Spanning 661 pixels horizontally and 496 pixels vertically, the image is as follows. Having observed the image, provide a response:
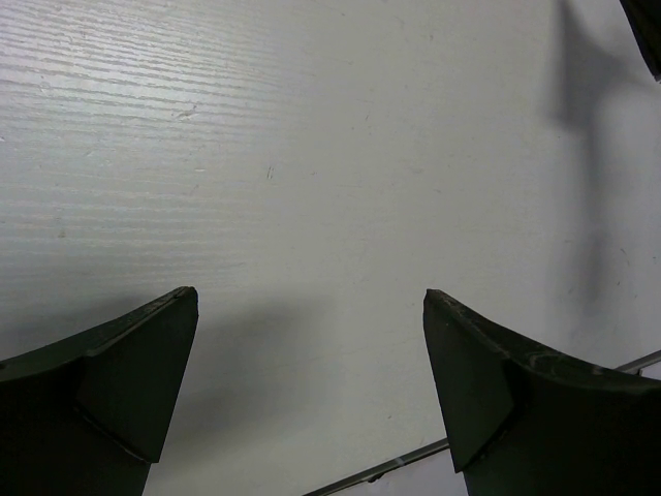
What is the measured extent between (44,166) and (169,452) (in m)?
0.148

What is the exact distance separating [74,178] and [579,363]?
0.604 ft

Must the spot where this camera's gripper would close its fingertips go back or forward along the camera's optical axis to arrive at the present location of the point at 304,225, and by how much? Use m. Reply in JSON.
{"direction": "forward", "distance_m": 0.076}

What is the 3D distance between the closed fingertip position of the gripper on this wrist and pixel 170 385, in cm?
5.4

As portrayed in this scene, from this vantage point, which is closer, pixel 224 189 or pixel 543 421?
pixel 543 421

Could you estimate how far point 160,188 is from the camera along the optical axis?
18.4 cm

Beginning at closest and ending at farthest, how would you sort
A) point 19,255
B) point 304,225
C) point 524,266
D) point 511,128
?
point 19,255, point 304,225, point 511,128, point 524,266

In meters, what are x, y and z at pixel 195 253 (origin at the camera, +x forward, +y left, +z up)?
(0.197, 0.062, -0.001)

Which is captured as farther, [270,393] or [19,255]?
[270,393]

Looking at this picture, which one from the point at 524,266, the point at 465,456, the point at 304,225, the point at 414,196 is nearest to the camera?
the point at 465,456

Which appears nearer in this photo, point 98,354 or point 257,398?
point 98,354

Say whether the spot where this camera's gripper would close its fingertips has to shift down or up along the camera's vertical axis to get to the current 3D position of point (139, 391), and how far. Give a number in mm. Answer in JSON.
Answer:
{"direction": "down", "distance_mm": 20}

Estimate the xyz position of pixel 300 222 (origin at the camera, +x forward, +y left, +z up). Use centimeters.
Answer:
(22.4, 1.2, 1.6)

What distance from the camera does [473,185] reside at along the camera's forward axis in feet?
0.958

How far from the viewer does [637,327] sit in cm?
48.6

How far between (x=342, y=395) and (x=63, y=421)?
204 mm

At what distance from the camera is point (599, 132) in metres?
0.369

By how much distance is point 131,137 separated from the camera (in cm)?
17.5

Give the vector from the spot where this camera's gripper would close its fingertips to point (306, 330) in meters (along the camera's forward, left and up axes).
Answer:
(0.088, 0.004, -0.029)

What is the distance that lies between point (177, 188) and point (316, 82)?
3.66 inches

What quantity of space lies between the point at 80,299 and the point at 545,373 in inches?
7.00

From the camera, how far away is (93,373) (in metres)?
0.084

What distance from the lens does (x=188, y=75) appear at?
0.182 meters

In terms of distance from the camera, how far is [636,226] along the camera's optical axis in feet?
1.442

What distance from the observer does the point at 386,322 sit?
270 millimetres

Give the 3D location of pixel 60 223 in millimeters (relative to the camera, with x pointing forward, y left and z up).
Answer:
(166, 109, 12)

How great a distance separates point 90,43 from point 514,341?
186 mm
